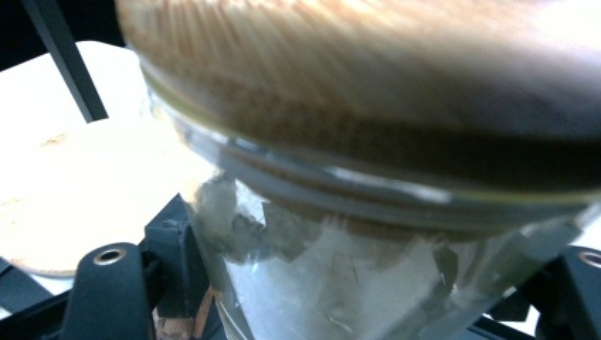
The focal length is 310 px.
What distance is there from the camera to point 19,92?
0.318 metres

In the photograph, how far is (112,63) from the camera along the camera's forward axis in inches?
14.70

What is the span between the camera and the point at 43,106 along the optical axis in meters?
0.304

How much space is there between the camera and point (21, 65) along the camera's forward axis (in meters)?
0.357

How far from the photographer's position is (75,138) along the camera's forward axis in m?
0.092

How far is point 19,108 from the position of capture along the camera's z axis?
0.300 metres
